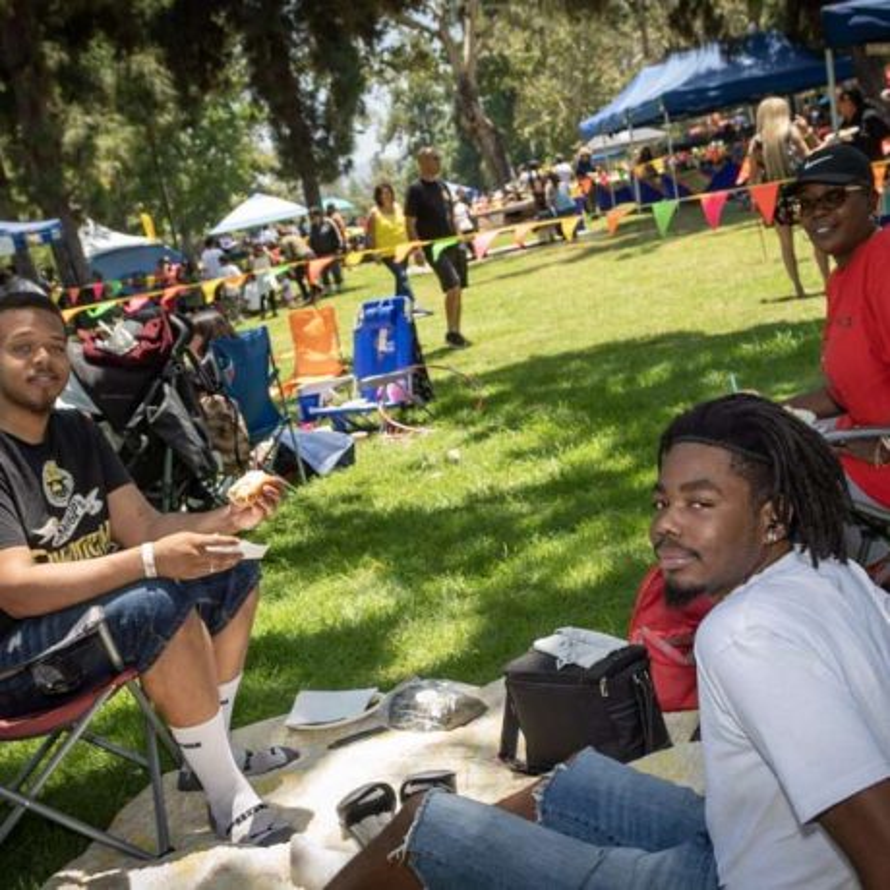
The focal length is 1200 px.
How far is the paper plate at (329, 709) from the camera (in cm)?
403.1
